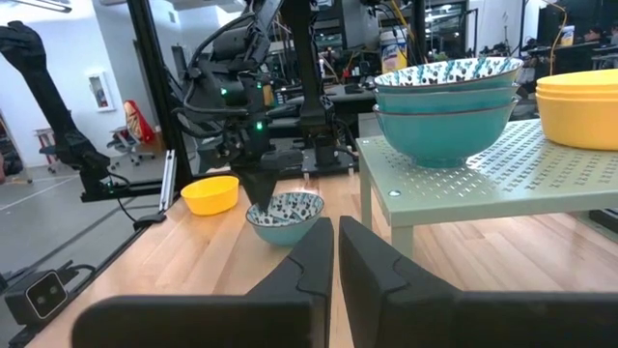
[request] After exchanging the two side halves of this picture, would the right half contain the yellow bowl at column 205, row 197?
(1) no (2) yes
[reply] 2
[request] With x growing to the right, is centre_x minus the yellow bowl at column 205, row 197's x less than zero?
(1) no (2) yes
[reply] 1
